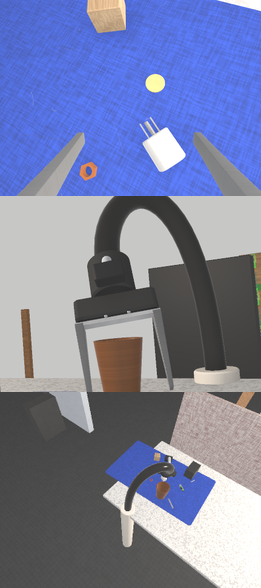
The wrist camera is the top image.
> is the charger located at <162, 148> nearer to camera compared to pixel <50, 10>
Yep
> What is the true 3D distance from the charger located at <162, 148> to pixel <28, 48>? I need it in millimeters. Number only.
239
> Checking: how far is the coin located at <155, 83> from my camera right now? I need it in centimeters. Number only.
19.3
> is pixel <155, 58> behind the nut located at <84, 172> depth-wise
Yep
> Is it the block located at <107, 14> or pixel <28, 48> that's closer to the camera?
block located at <107, 14>
